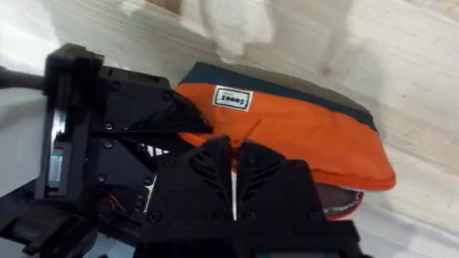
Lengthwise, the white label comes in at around 1.4 in.
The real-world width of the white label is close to 0.7 in.
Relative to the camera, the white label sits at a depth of 10.0 in.
